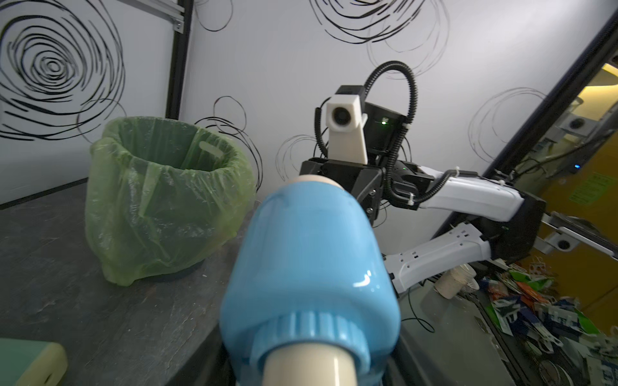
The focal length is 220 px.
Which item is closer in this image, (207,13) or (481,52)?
(481,52)

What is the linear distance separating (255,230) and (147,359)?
15.39 inches

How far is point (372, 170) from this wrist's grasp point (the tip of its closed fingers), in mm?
189

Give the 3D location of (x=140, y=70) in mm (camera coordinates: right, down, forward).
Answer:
(-463, -324, 598)

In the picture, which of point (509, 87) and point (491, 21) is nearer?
point (491, 21)

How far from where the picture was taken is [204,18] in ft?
2.12

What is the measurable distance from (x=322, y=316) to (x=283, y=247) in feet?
0.07

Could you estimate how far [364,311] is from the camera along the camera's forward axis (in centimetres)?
6.2

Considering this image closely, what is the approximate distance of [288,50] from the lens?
632 millimetres

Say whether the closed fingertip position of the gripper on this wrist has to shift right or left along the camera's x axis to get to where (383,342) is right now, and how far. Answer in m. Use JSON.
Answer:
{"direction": "right", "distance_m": 0.023}

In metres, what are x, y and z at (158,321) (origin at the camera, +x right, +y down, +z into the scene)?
(-0.252, 0.201, 0.367)

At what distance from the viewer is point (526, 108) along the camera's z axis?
0.58m

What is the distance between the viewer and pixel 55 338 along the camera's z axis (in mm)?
301

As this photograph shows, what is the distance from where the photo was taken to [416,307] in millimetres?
654

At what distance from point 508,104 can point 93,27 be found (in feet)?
3.34

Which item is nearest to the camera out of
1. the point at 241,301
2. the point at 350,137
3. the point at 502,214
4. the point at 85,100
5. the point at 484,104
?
the point at 241,301

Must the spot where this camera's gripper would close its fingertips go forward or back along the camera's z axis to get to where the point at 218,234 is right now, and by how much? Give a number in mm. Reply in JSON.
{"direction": "forward", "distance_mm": 267}

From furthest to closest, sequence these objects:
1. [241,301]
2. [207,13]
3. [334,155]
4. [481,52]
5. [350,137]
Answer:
[207,13], [481,52], [334,155], [350,137], [241,301]

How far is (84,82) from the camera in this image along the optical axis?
490 mm

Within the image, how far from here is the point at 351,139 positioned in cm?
25.3

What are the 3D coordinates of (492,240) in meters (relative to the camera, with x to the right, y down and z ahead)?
(0.347, 0.080, 0.403)

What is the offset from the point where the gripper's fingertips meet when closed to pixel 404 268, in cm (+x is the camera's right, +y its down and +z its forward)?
(20.4, 9.5, 35.8)

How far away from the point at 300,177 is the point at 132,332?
1.368 feet

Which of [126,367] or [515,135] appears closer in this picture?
[126,367]

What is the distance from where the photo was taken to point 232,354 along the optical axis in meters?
0.06

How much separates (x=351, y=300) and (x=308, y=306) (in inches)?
0.49

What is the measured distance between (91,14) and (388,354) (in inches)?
28.88
